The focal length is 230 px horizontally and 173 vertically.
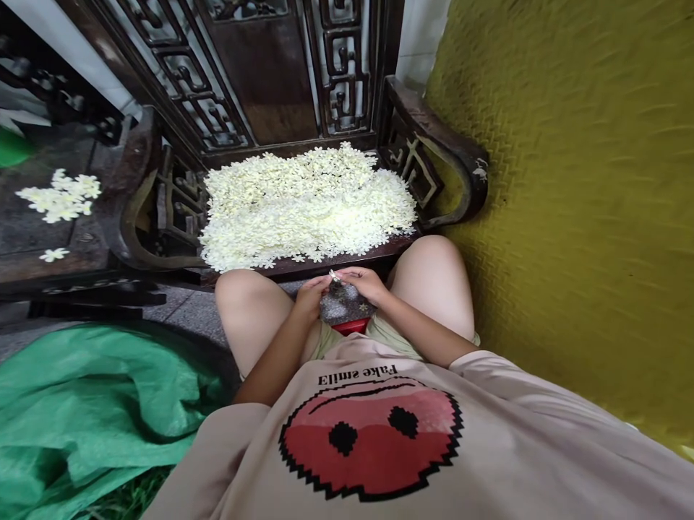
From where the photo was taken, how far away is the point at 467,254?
1.687 feet

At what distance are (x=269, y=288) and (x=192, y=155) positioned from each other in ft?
1.832

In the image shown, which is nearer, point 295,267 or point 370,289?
point 370,289

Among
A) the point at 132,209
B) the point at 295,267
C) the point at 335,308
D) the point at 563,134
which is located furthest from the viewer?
the point at 335,308

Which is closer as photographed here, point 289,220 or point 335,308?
point 289,220

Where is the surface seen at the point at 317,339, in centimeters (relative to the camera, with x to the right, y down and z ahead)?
(-5.5, 19.4, 41.7)

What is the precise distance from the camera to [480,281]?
0.482 m

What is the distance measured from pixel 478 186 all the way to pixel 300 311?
40.8 centimetres

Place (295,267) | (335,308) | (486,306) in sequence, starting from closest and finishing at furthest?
(486,306)
(295,267)
(335,308)

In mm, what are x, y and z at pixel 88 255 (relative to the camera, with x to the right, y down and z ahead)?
(-451, -9, 388)

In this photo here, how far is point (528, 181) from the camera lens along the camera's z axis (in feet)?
1.052

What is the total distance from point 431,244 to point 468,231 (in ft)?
0.354

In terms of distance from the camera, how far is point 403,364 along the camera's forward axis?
1.118 feet

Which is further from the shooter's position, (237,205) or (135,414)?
(237,205)

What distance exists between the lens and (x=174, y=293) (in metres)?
0.887

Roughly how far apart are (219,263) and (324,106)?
0.581 metres

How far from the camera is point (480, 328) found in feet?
1.689

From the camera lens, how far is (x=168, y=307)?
0.871 m

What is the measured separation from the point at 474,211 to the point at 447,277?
16.2 cm

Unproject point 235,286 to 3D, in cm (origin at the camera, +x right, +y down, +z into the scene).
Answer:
(-20.3, 6.5, 41.1)

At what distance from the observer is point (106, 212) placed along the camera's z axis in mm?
341

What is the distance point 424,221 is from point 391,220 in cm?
8.5

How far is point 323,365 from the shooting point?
35.1 cm
